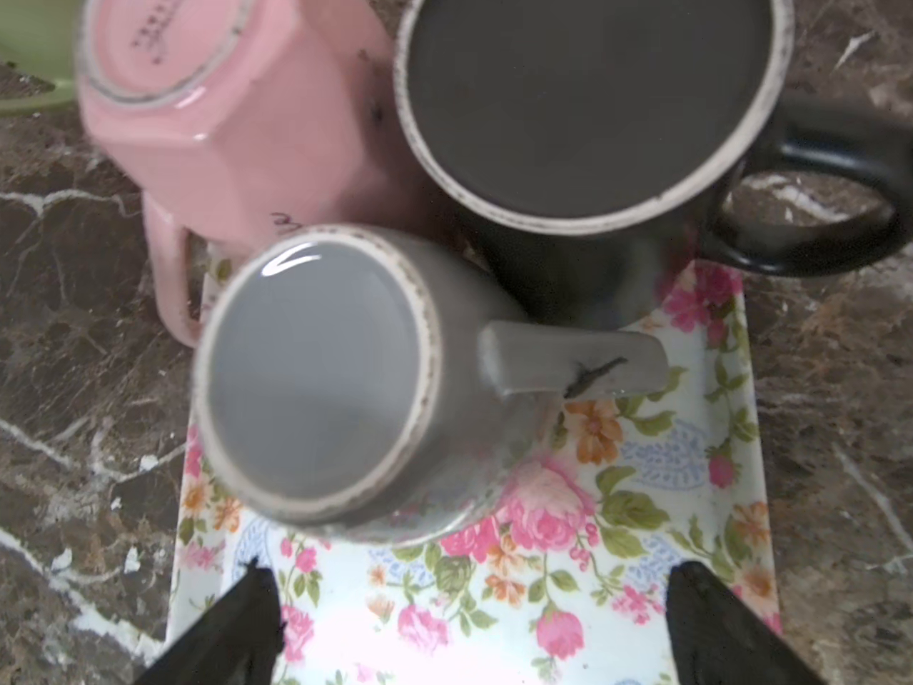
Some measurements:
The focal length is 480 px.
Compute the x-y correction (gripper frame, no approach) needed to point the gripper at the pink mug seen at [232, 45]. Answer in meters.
0.049 meters to the left; 0.090 meters up

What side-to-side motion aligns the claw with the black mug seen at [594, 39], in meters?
0.026 meters to the right

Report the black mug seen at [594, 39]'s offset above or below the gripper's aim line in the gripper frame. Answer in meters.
0.091 meters up

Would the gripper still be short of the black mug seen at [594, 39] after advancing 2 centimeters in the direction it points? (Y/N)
Y

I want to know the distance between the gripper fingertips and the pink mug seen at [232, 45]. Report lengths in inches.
approximately 4.5 inches

